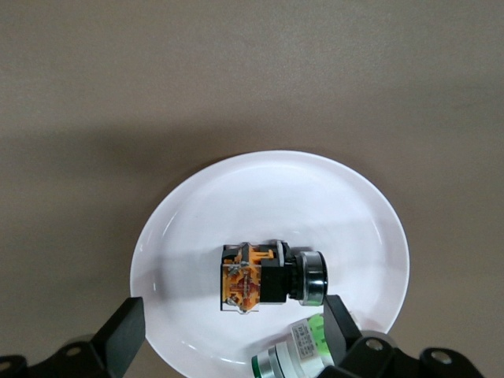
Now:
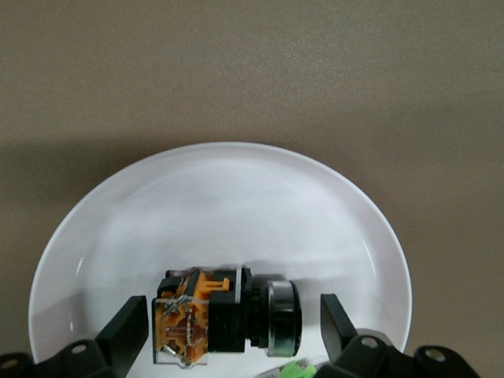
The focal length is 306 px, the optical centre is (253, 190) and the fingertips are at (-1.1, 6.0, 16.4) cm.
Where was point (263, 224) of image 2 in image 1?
[296, 208]
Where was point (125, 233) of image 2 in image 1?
[193, 217]
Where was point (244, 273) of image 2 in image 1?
[284, 246]
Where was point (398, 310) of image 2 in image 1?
[399, 274]
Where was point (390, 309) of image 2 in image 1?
[393, 272]
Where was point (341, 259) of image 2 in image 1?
[355, 234]
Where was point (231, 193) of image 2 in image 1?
[271, 186]
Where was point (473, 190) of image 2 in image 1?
[460, 181]
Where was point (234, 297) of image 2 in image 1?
[278, 262]
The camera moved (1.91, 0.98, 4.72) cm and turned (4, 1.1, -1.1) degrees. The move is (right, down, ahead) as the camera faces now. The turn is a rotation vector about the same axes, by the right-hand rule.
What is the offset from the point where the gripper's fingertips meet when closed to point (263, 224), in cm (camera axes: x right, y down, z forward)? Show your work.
Same point in image 1: (296, 208)
Lens distortion: small
Corrected for the turn = (296, 208) rotated by (-4, -1.1, 1.1) degrees = (290, 230)
Shift in x = 290 − 263 = 27 px
Pixels from centre = 290 − 253 = 37 px
Depth = (focal length × move right − pixels from centre × move ahead) ÷ shift = (306 × 1.91 − 37 × 4.72) ÷ 27 = (584.46 − 174.64) ÷ 27 = 409.82 ÷ 27 = 15.2 cm
Right of the camera = (x − centre x) × depth ÷ focal length = (263 − 253) × 15.2 ÷ 306 = 0.5 cm
Down from the camera = (y − centre y) × depth ÷ focal length = (224 − 190) × 15.2 ÷ 306 = 1.7 cm
From the fingertips = (right, down, depth) − fingertips = (0.5, 1.7, 15.2) − (-1.1, 6.0, 16.4) = (1.6, -4.3, -1.2) cm
Between the fingers? no
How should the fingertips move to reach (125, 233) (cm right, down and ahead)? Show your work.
Same point in image 1: (193, 217)
Lens distortion: small
Corrected for the turn = (193, 217) rotated by (-4, -1.1, 1.1) degrees = (186, 238)
Shift in x = 186 − 125 = 61 px
Pixels from centre = 186 − 253 = -67 px
Depth = (focal length × move right − pixels from centre × move ahead) ÷ shift = (306 × 1.91 − (-67) × 4.72) ÷ 61 = (584.46 − (-316.24)) ÷ 61 = 900.7 ÷ 61 = 14.8 cm
Right of the camera = (x − centre x) × depth ÷ focal length = (125 − 253) × 14.8 ÷ 306 = -6.2 cm
Down from the camera = (y − centre y) × depth ÷ focal length = (233 − 190) × 14.8 ÷ 306 = 2.1 cm
From the fingertips = (right, down, depth) − fingertips = (-6.2, 2.1, 14.8) − (-1.1, 6.0, 16.4) = (-5.1, -3.9, -1.6) cm
Between the fingers? no
